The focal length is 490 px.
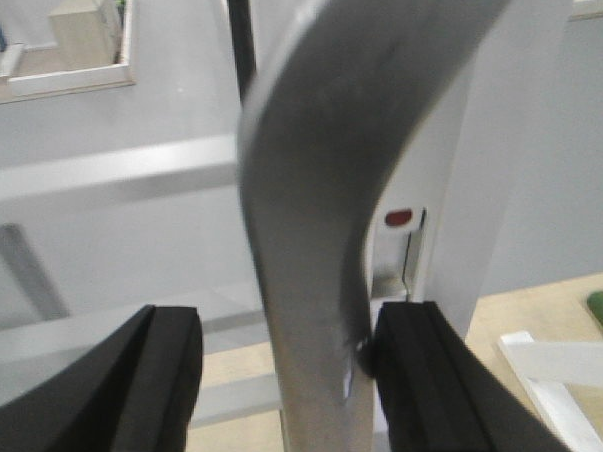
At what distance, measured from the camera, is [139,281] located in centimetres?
143.9

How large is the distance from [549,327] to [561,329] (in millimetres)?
27

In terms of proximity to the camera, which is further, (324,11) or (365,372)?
(365,372)

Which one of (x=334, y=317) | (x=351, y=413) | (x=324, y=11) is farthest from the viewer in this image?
(x=351, y=413)

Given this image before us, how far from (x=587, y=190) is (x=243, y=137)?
6.011 ft

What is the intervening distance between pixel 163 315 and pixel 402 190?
0.122 metres

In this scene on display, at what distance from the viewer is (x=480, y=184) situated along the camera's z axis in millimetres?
203

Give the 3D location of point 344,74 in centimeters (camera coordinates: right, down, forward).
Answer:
(0.5, -1.8, 6.0)

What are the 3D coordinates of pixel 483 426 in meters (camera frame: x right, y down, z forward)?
(0.027, 0.030, 0.078)

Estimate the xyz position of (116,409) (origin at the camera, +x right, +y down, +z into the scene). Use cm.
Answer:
(-3.2, 3.2, 8.7)

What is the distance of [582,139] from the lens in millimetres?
1852

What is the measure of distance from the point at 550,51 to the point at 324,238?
135 millimetres

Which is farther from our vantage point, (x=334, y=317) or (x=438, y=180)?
(x=438, y=180)

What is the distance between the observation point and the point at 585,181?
1676 millimetres

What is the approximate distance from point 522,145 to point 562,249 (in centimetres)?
143.4

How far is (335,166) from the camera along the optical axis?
68 millimetres

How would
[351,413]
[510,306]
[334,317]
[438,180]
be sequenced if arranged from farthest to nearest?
[510,306] → [438,180] → [351,413] → [334,317]

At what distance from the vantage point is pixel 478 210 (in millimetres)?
212

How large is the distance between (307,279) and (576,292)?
1439mm

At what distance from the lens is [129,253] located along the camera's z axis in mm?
1526

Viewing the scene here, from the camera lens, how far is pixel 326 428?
0.123 metres

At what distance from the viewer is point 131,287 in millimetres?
1427

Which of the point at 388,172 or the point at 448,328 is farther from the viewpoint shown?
the point at 448,328
